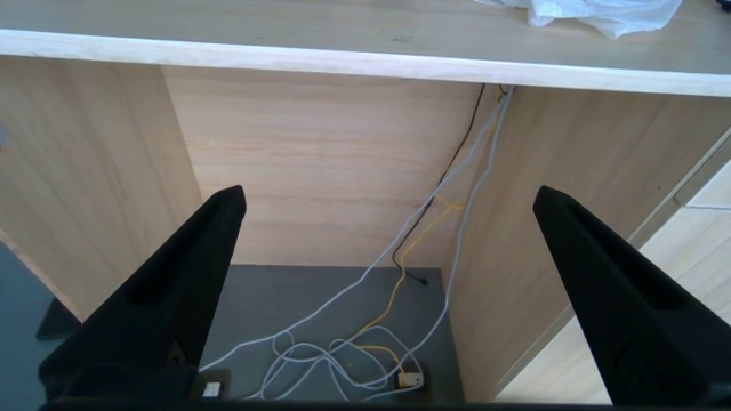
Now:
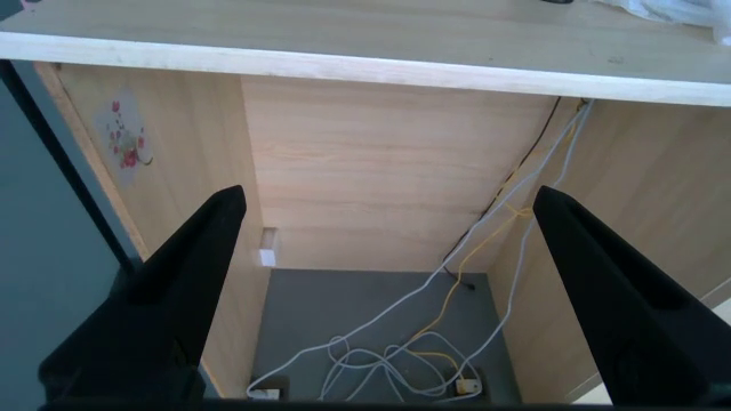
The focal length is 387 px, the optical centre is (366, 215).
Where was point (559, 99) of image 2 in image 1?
[482, 89]
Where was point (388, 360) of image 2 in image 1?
[332, 353]
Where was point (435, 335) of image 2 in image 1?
[382, 328]
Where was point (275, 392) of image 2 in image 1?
[216, 385]
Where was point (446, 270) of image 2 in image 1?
[396, 264]
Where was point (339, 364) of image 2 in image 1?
[282, 358]
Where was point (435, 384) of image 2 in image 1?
[376, 377]
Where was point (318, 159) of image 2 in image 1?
[252, 152]
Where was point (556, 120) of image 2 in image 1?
[481, 112]
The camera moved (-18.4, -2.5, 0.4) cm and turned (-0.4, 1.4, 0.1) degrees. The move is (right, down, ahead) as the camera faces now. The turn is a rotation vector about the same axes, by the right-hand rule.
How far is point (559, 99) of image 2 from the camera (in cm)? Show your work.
Match in image 1: (482, 89)
Lens distortion: small
Without the rotation = (482, 89) rotated by (0.4, -1.4, -0.1) degrees = (472, 87)
Parallax in x = 472 - 559 = -87 px
Pixels from centre = 472 - 366 = 106 px
Depth = (focal length * move right - pixels from centre * move ahead) / parallax = (387 * (-18.4) - 106 * 0.4) / (-87) = (-7120.8 - 42.4) / (-87) = -7163.2 / (-87) = 82.3 cm
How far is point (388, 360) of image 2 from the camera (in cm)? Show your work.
Match in image 1: (332, 353)
Lens distortion: small
Without the rotation = (332, 353) rotated by (0.4, -1.4, -0.1) degrees = (323, 350)
Parallax in x = 323 - 388 = -65 px
Pixels from centre = 323 - 366 = -43 px
Depth = (focal length * move right - pixels from centre * move ahead) / parallax = (387 * (-18.4) - (-43) * 0.4) / (-65) = (-7120.8 - (-17.2)) / (-65) = -7103.6 / (-65) = 109.3 cm
